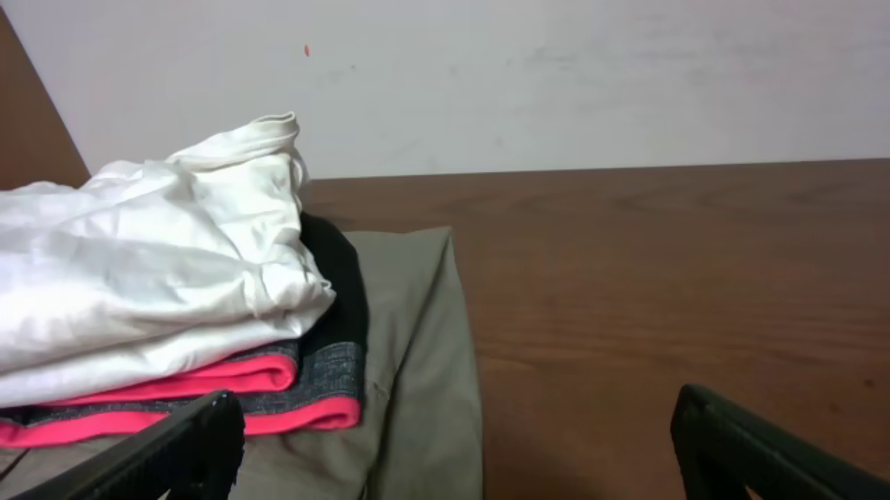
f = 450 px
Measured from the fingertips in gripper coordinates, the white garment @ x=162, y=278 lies 138 mm left, 35 mm down and 117 mm forward.
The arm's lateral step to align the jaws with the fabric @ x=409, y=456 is 22 mm left.
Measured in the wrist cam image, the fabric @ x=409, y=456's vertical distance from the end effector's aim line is 146 mm down.
